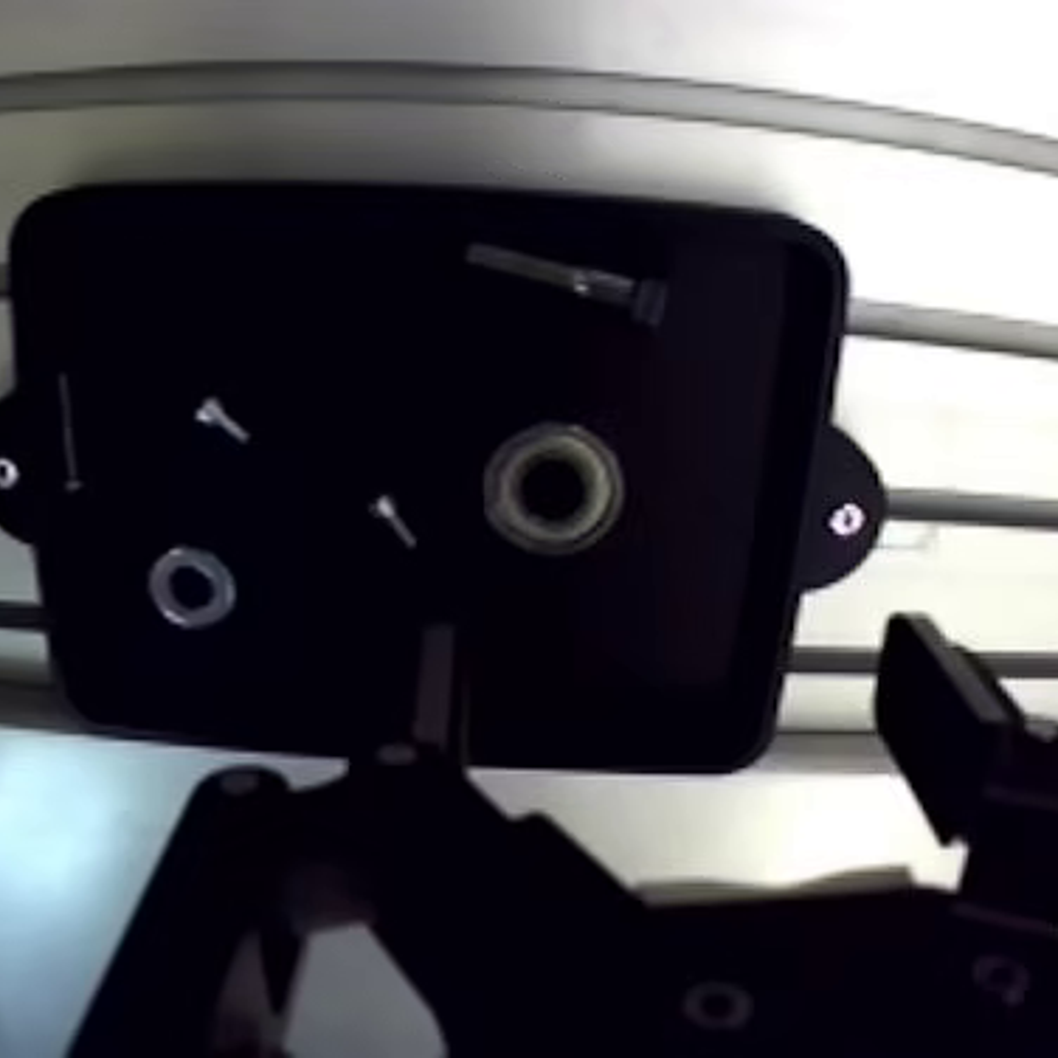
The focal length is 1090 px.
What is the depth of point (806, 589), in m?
0.28
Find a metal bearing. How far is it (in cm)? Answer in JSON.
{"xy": [184, 561], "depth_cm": 27.9}
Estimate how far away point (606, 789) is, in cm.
31.2
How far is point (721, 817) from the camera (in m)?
0.32
